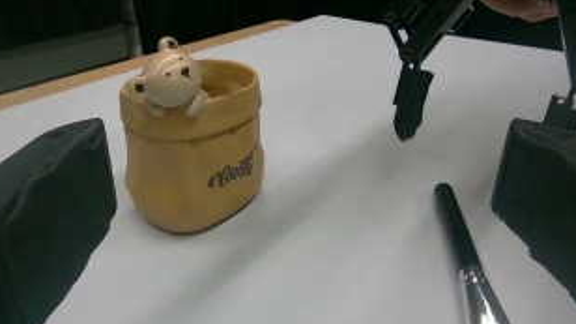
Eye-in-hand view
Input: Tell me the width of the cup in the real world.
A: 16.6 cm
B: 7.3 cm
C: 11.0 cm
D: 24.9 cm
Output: B: 7.3 cm
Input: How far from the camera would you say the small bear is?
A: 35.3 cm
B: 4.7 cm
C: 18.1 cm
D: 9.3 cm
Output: C: 18.1 cm
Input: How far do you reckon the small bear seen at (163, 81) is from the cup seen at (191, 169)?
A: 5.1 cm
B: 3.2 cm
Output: A: 5.1 cm
